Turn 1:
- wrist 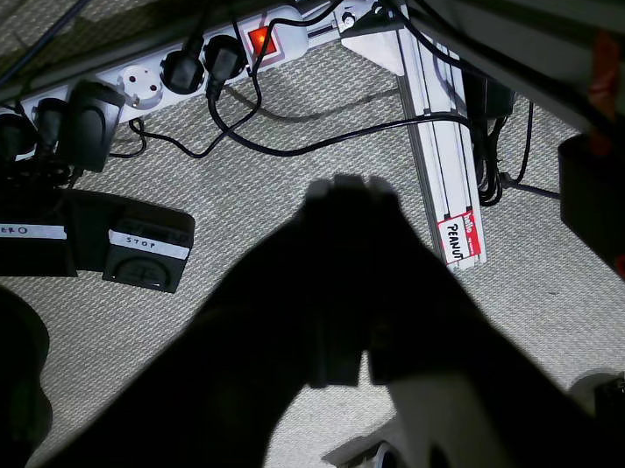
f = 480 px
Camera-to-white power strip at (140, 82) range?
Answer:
That's 49.1 centimeters.
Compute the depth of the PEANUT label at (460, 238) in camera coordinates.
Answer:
It's roughly 74.0 centimeters from the lens.
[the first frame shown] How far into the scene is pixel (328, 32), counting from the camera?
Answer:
The camera is 48.2 centimeters from pixel (328, 32).
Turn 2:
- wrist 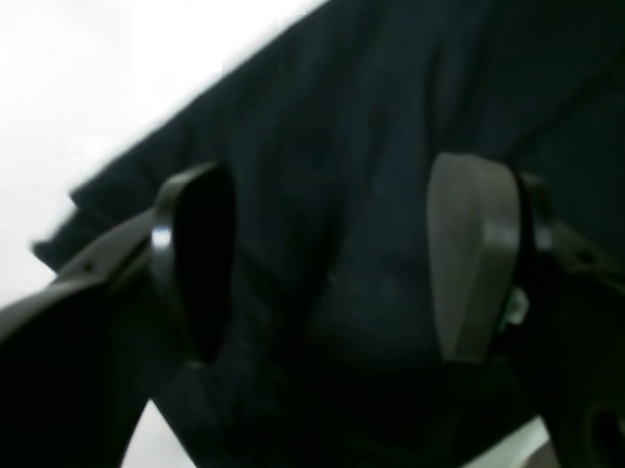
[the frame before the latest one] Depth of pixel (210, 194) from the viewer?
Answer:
It's 68.4 centimeters away.
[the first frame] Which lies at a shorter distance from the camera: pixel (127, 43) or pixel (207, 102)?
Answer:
Pixel (127, 43) is nearer.
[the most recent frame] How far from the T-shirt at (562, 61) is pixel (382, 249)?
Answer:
Approximately 12.1 centimeters.
